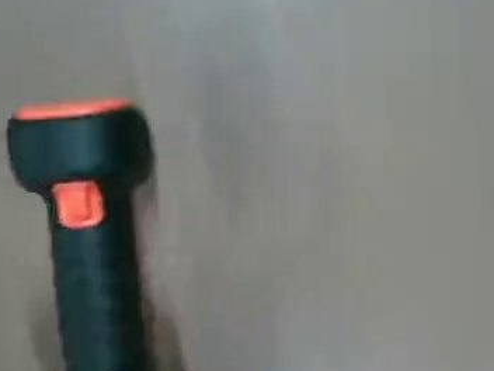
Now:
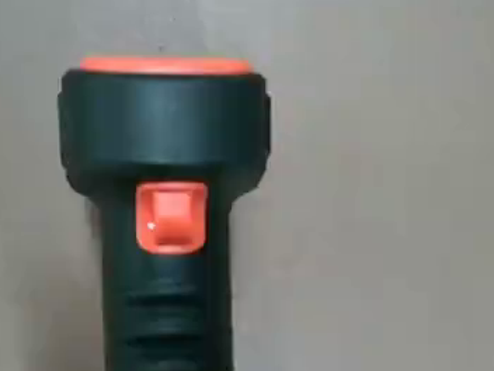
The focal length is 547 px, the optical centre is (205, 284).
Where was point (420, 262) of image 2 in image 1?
[406, 271]
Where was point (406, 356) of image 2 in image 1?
[395, 345]
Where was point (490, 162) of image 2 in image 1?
[462, 193]
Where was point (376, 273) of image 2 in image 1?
[370, 279]
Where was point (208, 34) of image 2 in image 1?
[240, 98]
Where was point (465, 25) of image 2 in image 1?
[441, 88]
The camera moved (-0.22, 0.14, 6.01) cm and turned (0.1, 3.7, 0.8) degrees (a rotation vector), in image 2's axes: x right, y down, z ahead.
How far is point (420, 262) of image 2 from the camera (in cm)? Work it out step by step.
In image 1: (406, 271)
Lens distortion: small
With the camera's turn undone = (406, 271) rotated by (-0.1, -3.7, -0.8) degrees = (367, 270)
Disparity in x = 367 - 420 = -53 px
Pixels from centre = 367 - 205 = 162 px
Depth = (focal length · move right - pixels from centre · move ahead) / disparity = (547 · (-0.22) - 162 · 6.01) / (-53) = (-120.34 - 973.62) / (-53) = -1093.96 / (-53) = 20.6 cm
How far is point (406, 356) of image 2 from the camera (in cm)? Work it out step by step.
In image 1: (395, 345)
Lens distortion: small
With the camera's turn undone = (395, 345) rotated by (-0.1, -3.7, -0.8) degrees = (357, 342)
Disparity in x = 357 - 406 = -49 px
Pixels from centre = 357 - 205 = 152 px
Depth = (focal length · move right - pixels from centre · move ahead) / disparity = (547 · (-0.22) - 152 · 6.01) / (-49) = (-120.34 - 913.52) / (-49) = -1033.86 / (-49) = 21.1 cm
